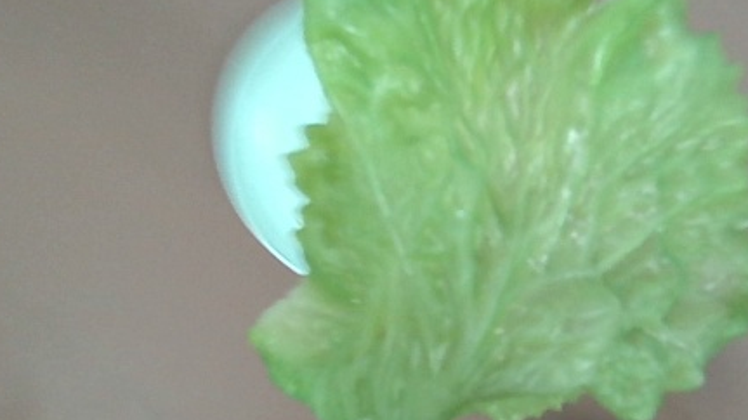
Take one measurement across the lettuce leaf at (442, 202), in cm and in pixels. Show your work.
True span: about 10.7 cm
Endpoints: (263, 316), (707, 35)
Span in the image = sqrt((707 - 263)^2 + (316 - 35)^2) = 525 px
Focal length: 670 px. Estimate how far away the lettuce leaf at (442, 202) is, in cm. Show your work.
Depth = focal length * true span / span in the image = 670 * 10.7 / 525 = 13.7 cm
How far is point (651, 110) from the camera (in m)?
0.130
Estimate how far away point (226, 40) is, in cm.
45.0
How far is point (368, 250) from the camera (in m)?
0.130
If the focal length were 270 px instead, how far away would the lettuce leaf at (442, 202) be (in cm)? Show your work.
Depth = focal length * true span / span in the image = 270 * 10.7 / 525 = 5.5 cm
